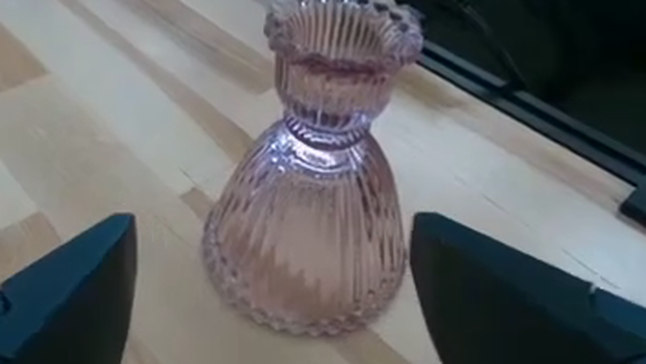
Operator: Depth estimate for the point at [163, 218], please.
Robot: Estimated at 21.8 centimetres.
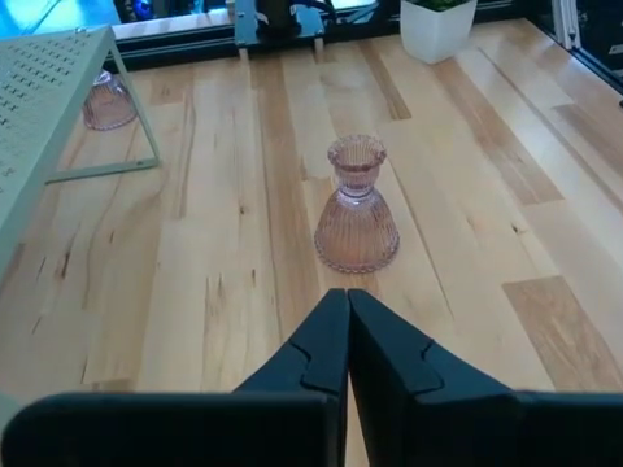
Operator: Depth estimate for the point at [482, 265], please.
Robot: Estimated at 33.1 centimetres.
